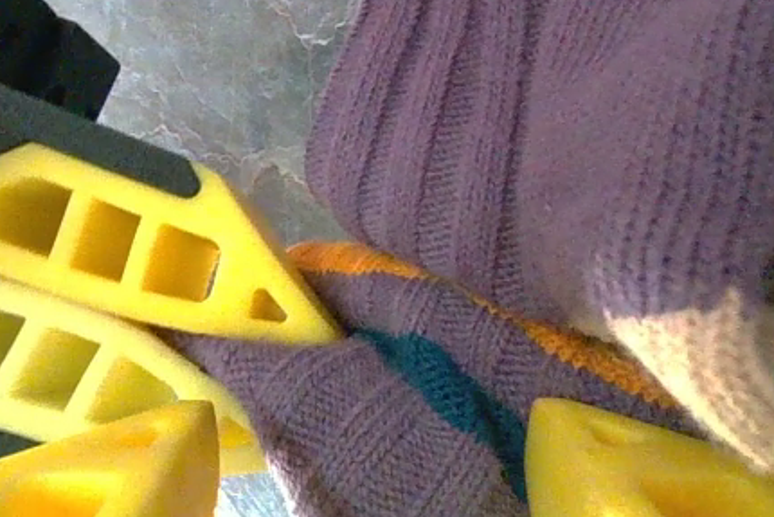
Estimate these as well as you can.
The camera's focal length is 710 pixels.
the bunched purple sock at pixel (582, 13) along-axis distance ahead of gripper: 2.4 cm
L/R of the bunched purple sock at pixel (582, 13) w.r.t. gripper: Right
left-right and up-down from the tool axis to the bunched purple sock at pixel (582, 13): 2.7 cm right, then 5.0 cm up
